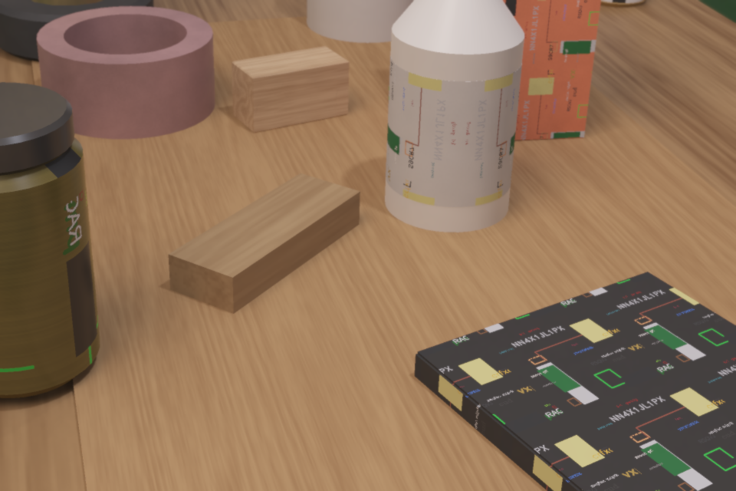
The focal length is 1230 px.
What's the distance from my viewpoint to the block at x=290, y=88? -> ~0.759 m.
Give the depth of the point at x=406, y=258 relative to the camera. -> ~0.628 m.
how far is the point at x=682, y=290 from the block at x=290, y=88 in real life -> ~0.279 m.
